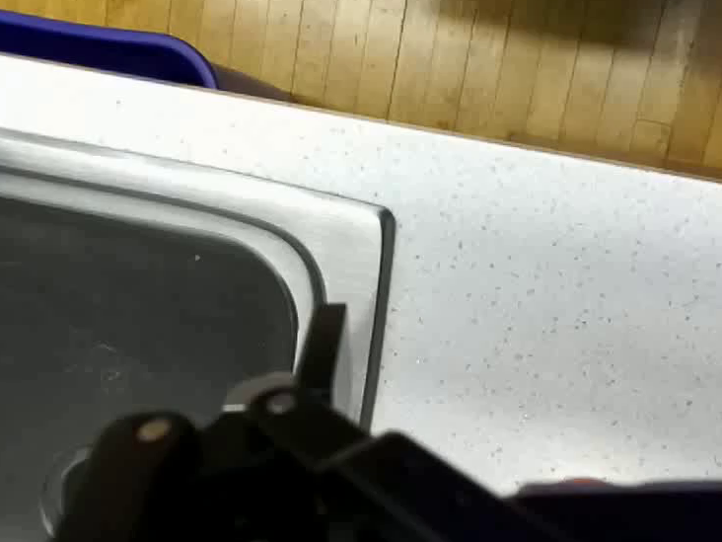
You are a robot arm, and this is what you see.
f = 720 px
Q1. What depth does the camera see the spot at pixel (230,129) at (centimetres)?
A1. Close to 39.1 centimetres.

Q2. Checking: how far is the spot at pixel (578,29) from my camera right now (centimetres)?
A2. The camera is 114.7 centimetres from the spot at pixel (578,29).

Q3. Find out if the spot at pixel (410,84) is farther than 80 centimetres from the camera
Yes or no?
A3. Yes

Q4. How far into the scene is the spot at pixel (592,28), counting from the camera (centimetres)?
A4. Looks like 114.2 centimetres.

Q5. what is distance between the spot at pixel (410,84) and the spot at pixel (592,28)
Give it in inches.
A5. Best guess: 12.2 inches.

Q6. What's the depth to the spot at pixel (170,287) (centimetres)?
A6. I'd say 54.7 centimetres.

